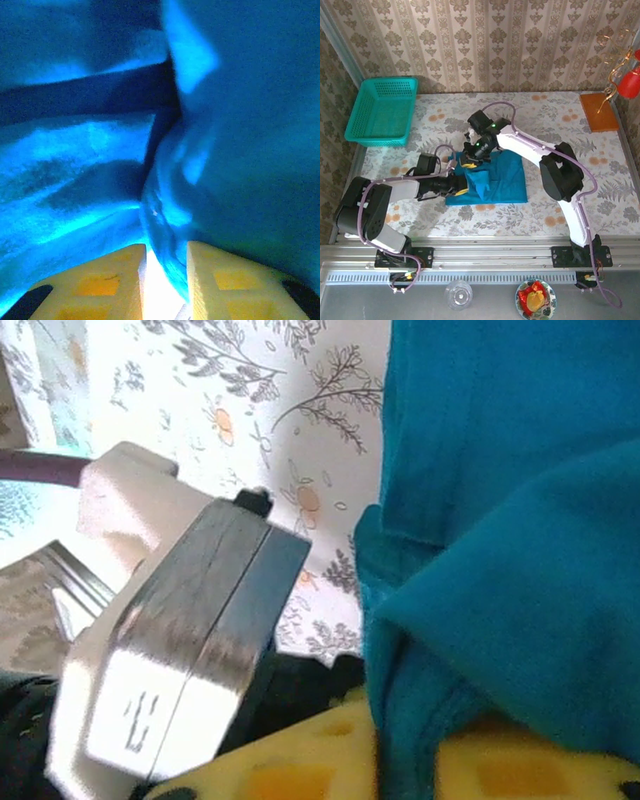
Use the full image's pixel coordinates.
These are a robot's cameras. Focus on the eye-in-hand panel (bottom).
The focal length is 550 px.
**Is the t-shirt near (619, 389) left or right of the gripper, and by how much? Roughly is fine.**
0.05 m right

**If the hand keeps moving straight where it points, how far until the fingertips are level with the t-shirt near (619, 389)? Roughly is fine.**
0.05 m

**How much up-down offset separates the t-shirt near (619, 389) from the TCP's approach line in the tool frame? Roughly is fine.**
0.05 m up

